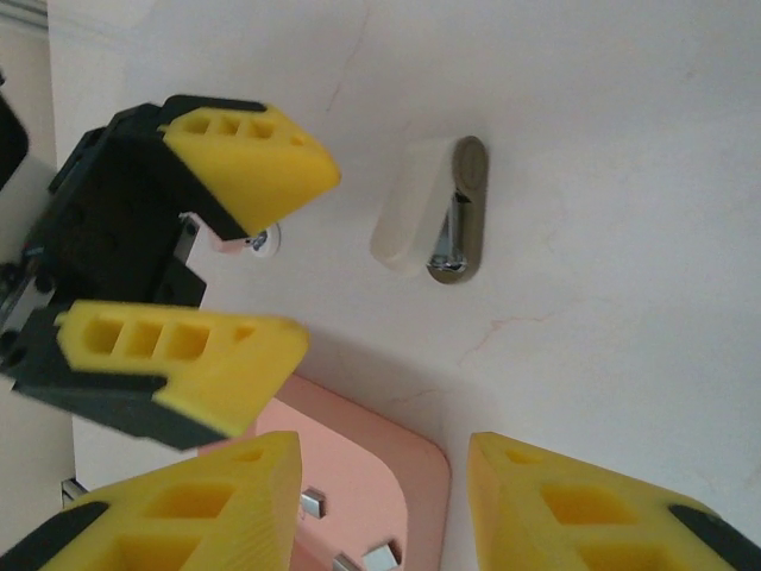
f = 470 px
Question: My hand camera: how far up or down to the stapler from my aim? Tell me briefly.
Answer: Approximately 10 mm up.

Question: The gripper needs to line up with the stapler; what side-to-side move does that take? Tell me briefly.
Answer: 20 mm right or so.

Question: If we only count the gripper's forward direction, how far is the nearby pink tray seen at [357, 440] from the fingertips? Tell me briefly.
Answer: Around 96 mm to go.

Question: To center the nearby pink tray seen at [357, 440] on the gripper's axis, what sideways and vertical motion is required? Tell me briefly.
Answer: Move the gripper 12 mm left and 93 mm down.

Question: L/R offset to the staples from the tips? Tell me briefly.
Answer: 42 mm left to line up with the staples.

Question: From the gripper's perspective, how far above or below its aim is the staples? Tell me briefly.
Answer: Go 178 mm down.

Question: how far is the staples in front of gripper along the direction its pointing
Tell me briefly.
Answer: 129 mm forward.

